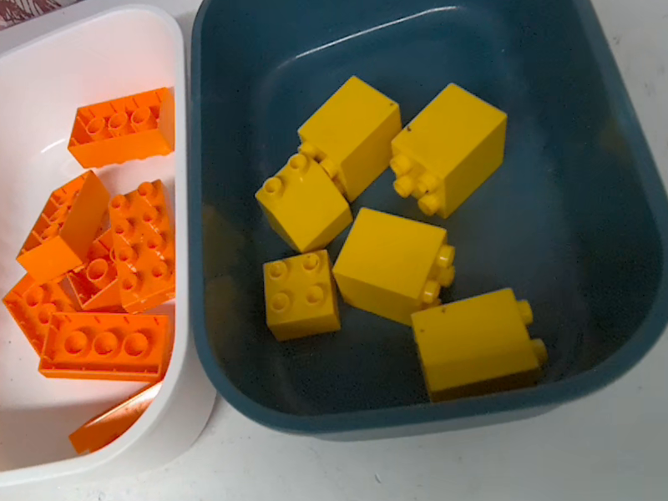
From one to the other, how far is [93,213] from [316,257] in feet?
0.45

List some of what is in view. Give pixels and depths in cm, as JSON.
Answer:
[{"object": "white tub", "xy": [49, 467], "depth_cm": 19.5}, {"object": "teal tub", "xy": [638, 199], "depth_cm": 20.8}]

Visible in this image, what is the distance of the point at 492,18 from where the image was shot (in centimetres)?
32.9

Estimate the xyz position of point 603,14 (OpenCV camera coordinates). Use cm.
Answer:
(13.0, -10.8, 32.8)

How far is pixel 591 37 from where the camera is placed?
0.775 feet

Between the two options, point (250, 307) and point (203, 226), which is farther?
point (250, 307)

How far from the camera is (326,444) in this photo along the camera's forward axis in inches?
9.75

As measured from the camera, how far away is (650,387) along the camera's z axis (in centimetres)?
23.7

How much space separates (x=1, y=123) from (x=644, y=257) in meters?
0.35

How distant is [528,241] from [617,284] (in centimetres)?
5.2

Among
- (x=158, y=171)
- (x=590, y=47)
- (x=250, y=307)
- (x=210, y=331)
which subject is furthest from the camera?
(x=158, y=171)

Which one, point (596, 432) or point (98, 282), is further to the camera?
point (98, 282)

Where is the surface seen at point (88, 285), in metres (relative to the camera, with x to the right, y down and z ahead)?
(-0.136, 0.018, 0.292)

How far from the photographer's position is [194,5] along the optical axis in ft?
1.35

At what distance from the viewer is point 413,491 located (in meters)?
0.23

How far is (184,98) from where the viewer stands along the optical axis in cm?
27.2

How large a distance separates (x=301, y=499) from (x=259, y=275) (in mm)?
105

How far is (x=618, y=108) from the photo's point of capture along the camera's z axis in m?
0.22
